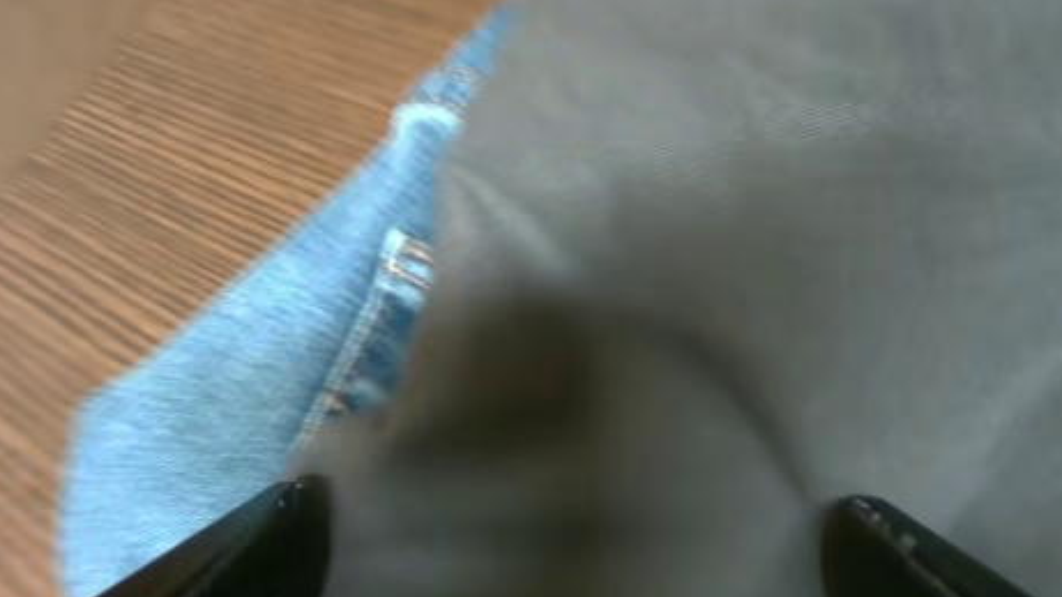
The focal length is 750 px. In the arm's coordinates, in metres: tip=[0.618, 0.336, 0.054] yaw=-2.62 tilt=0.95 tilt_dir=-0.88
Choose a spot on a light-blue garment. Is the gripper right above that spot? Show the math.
Light-blue garment: at (286, 356)
Where the gripper would land: (640, 565)
Error right in the image ≈ -0.049 m
Error up in the image ≈ 0.028 m
Image right, in the arm's axes = (cos(yaw), sin(yaw)) = (cos(-2.62), sin(-2.62)) = (-0.867, -0.498)
Image up, in the arm's axes = (-sin(yaw), cos(yaw)) = (0.498, -0.867)
Move = error right × image right + error up × image up = -0.049 × (-0.867, -0.498) + 0.028 × (0.498, -0.867) = (0.056, 0.000) m
Target = tip + move = (0.618, 0.336) + (0.056, 0.000) = (0.674, 0.336) m
Distance to move = √(0.056² + 0.000²) = 0.056 m
Lined up (within 0.02 m)? 0.056 ≥ 0.02, so no
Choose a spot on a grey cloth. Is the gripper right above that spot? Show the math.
Grey cloth: at (881, 245)
Where the gripper would land: (640, 565)
Error right in the image ≈ 0.053 m
Error up in the image ≈ 0.060 m
Image right, in the arm's axes = (cos(yaw), sin(yaw)) = (cos(-2.62), sin(-2.62)) = (-0.867, -0.498)
Image up, in the arm's axes = (-sin(yaw), cos(yaw)) = (0.498, -0.867)
Move = error right × image right + error up × image up = 0.053 × (-0.867, -0.498) + 0.060 × (0.498, -0.867) = (-0.016, -0.078) m
Target = tip + move = (0.618, 0.336) + (-0.016, -0.078) = (0.602, 0.258) m
Distance to move = √((-0.016)² + (-0.078)²) = 0.080 m
Lined up (within 0.02 m)? 0.080 ≥ 0.02, so no
